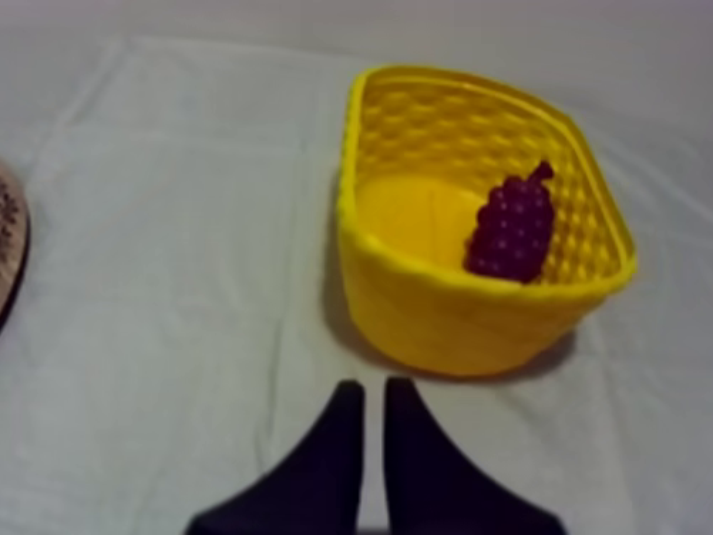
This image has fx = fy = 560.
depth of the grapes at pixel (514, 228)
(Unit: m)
0.384 meters
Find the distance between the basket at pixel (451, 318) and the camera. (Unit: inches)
11.8 inches
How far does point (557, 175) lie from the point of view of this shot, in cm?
42.6 centimeters
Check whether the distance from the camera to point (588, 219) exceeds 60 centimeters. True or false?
false
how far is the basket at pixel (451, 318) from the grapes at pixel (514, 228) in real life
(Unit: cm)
11.7 centimeters
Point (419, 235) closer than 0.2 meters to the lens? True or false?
false
